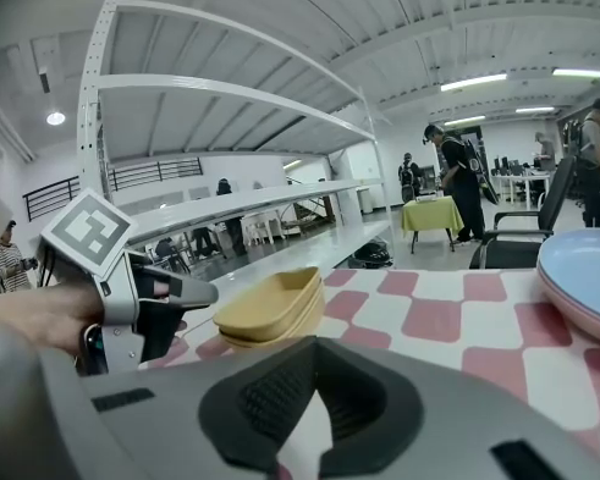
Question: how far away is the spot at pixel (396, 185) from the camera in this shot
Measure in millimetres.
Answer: around 4275 mm

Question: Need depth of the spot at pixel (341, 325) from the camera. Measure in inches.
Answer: around 9.6 in

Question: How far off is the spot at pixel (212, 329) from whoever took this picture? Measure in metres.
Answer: around 0.328 m

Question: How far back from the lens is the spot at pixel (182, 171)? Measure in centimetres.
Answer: around 531.9 cm

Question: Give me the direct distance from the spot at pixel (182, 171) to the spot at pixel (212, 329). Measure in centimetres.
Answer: around 658.8 cm

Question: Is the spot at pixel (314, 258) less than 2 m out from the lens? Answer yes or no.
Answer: yes

